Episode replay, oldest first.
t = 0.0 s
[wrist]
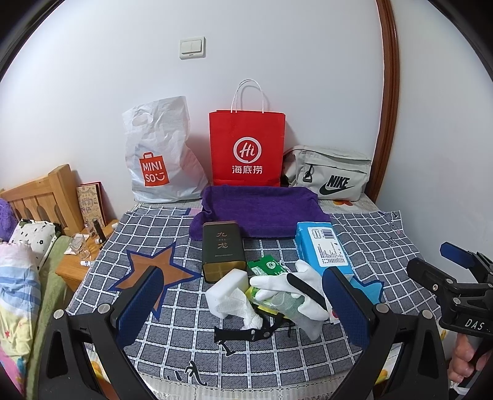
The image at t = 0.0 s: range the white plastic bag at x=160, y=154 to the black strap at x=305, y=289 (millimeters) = 466
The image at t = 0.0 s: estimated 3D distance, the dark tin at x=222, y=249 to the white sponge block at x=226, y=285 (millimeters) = 76
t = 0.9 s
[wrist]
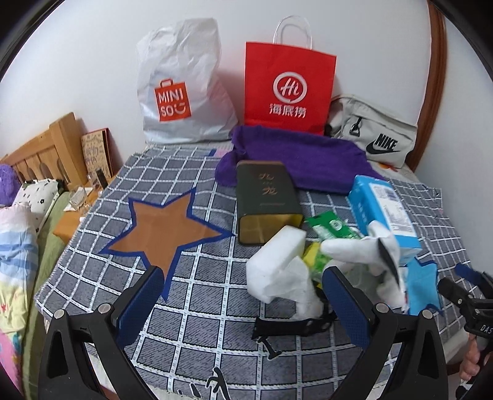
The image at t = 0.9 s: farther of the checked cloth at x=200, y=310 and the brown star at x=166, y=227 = brown star
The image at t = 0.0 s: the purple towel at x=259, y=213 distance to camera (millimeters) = 551
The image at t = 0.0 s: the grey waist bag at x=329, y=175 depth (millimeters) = 590
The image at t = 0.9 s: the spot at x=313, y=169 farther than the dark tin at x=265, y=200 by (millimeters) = 165
